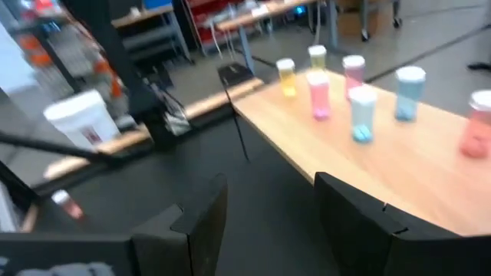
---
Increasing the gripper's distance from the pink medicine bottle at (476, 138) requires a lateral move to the left.
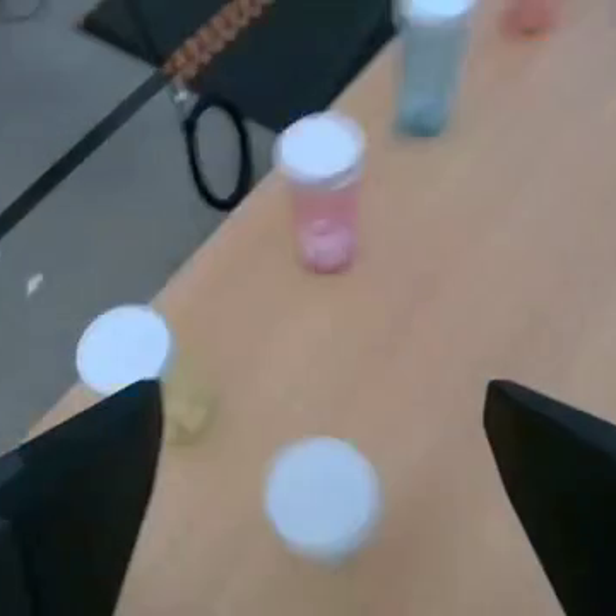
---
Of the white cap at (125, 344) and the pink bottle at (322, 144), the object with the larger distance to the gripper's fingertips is the pink bottle.
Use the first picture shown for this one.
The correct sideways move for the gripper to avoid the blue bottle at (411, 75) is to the left.
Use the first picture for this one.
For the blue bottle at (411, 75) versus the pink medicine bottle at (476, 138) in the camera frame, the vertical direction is up.
